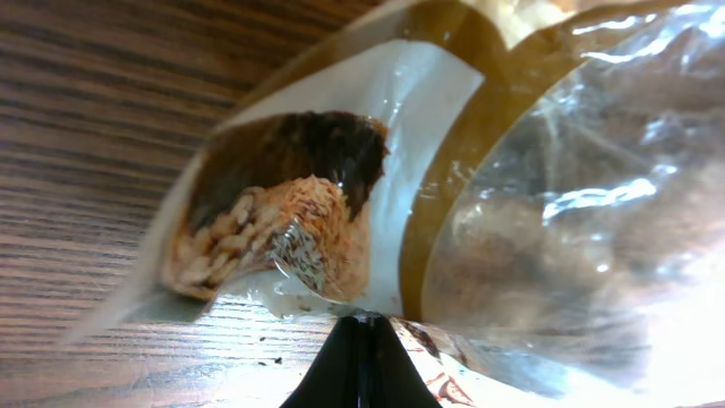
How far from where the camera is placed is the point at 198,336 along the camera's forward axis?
0.309 feet

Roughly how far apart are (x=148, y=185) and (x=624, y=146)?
116mm

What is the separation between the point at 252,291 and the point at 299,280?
12mm

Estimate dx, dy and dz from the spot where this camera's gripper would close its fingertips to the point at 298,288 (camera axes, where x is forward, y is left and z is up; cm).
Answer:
(-0.5, 1.5, 1.3)

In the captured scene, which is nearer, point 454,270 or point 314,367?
point 314,367

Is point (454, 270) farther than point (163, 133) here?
Yes

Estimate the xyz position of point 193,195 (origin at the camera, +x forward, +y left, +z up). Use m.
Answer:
(0.073, 0.034, 0.002)

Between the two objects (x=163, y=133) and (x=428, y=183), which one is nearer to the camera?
(x=163, y=133)

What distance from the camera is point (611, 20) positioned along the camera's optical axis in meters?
0.081

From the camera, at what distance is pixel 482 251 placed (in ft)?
0.344

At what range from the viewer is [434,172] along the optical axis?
90mm

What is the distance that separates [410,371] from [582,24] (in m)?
0.081

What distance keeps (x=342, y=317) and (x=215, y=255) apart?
0.109 ft

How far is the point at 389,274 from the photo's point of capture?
100mm

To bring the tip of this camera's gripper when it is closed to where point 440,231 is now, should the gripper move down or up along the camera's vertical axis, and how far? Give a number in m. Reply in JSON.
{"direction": "up", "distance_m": 0.026}

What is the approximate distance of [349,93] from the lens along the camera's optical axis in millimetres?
73

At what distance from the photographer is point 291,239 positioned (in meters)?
0.084

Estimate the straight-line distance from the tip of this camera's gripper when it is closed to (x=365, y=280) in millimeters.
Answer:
14

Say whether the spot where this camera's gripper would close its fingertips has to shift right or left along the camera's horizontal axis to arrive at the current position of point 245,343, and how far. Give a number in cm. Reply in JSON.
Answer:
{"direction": "left", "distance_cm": 3.1}

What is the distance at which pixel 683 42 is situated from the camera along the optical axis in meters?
0.083

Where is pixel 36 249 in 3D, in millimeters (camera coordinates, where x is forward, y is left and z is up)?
(69, 62, -9)

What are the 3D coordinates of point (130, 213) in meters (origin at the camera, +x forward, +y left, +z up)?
(0.070, 0.045, -0.002)

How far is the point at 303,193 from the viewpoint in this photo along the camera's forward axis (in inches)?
3.13

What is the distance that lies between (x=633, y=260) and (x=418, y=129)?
9.1 centimetres
